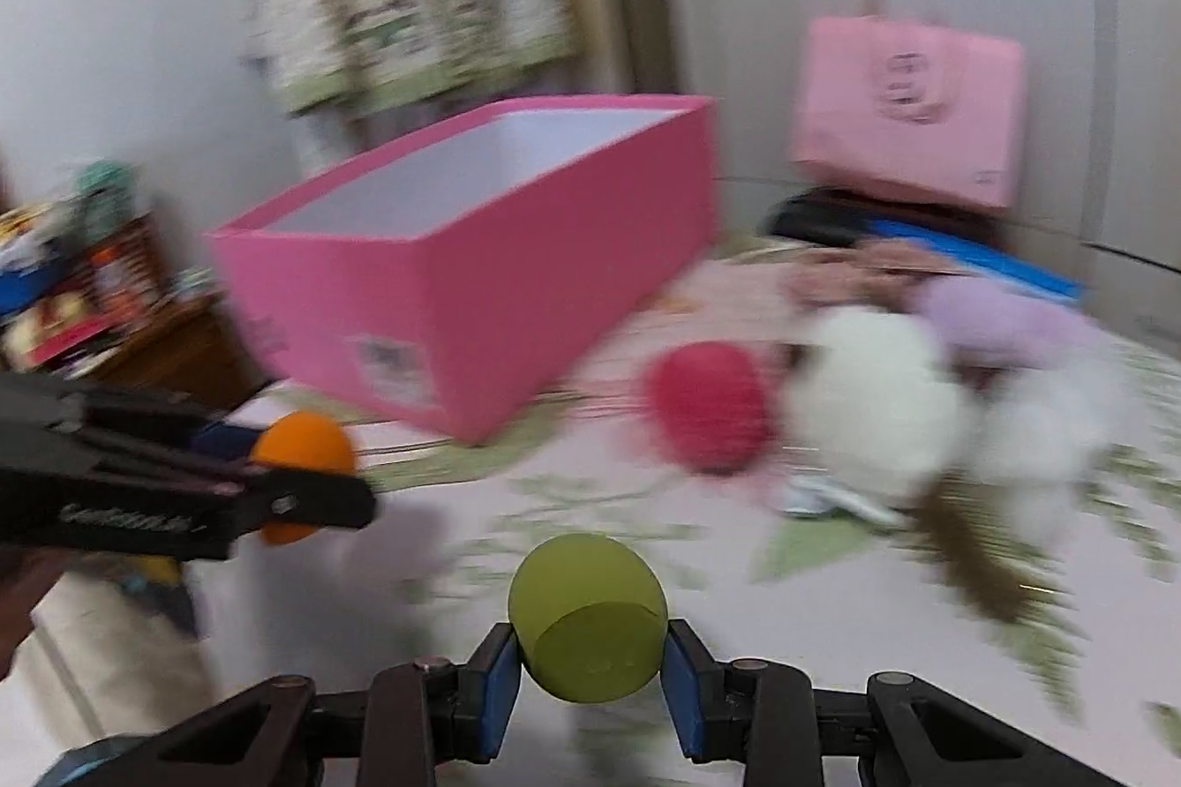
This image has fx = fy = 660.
Question: Which way in the image should the white plush @ (878,408) be dragged so it ends up nearer the green sponge @ (584,599), left or right?
(A) left (B) right
Answer: (A) left

Question: At the same distance, could all of the pink bag @ (908,114) be captured in a frame sized to just contain the white plush @ (878,408)?
(A) no (B) yes
Answer: (A) no

Question: To fill a windowsill from end to end, which would you need a smaller number of, the green sponge @ (584,599) or the white plush @ (878,408)?
(A) the white plush (B) the green sponge
Answer: (A) the white plush

Question: To stack the white plush @ (878,408) on top of the green sponge @ (584,599), which way across the picture must the white plush @ (878,408) be moved, left or right?
(A) right (B) left
Answer: (B) left

Question: If the picture were flipped upside down, would the green sponge @ (584,599) be below the white plush @ (878,408)?
(A) no (B) yes
Answer: (A) no

